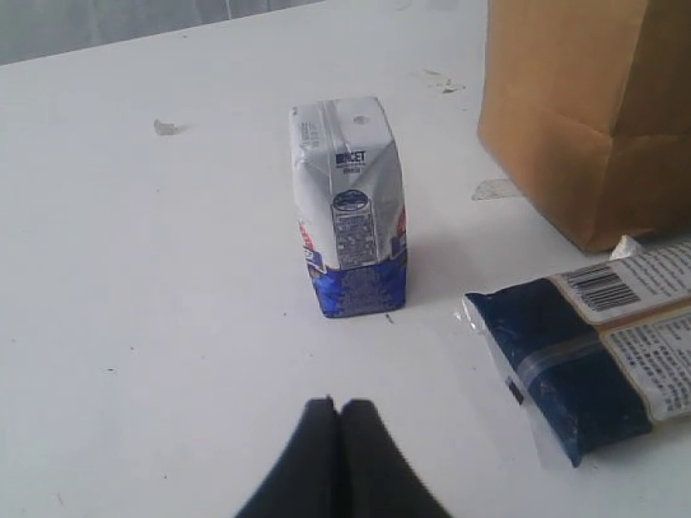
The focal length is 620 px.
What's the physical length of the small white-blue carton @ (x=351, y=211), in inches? ~4.3 inches
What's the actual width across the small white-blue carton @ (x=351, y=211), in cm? ~5.0 centimeters
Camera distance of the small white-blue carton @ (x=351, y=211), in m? ~0.283 meters
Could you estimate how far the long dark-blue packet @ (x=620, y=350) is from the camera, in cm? ~26.5 centimeters
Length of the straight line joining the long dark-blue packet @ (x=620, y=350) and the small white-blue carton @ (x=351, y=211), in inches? ~5.1 inches
